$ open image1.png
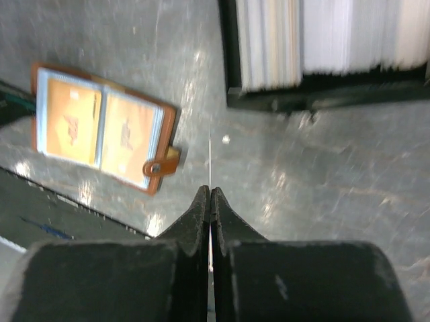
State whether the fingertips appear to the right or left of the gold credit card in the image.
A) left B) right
B
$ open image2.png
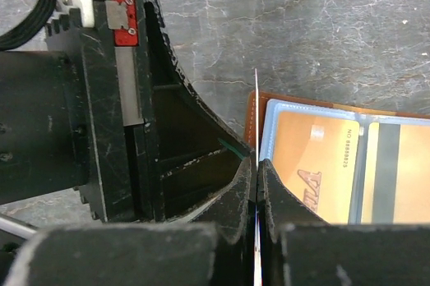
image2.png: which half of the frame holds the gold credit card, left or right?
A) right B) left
A
